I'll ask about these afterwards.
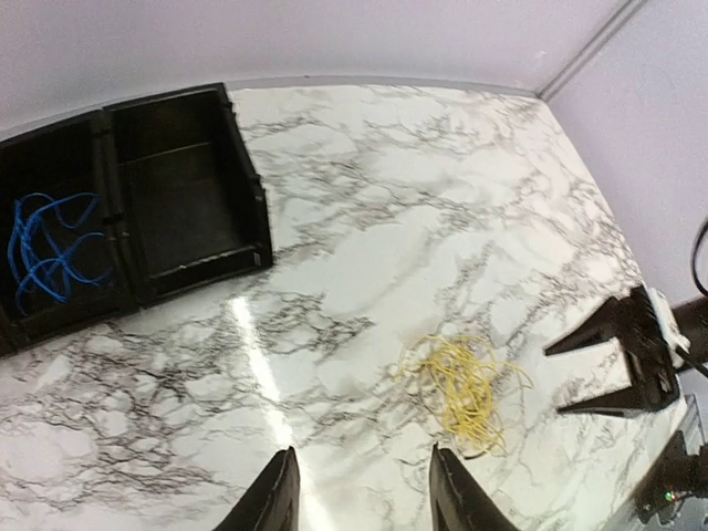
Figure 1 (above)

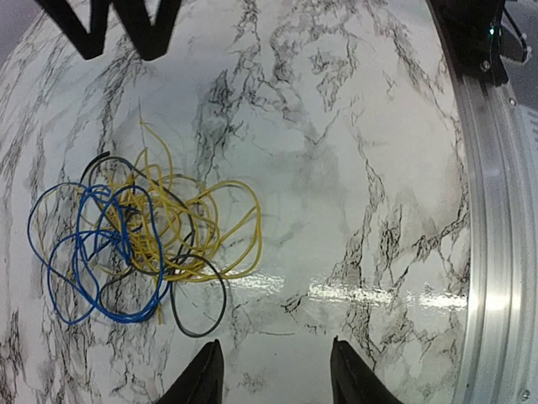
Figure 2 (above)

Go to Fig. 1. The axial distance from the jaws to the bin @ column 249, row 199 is 0.229 meters.
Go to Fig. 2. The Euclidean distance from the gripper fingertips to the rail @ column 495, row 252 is 0.189 meters.
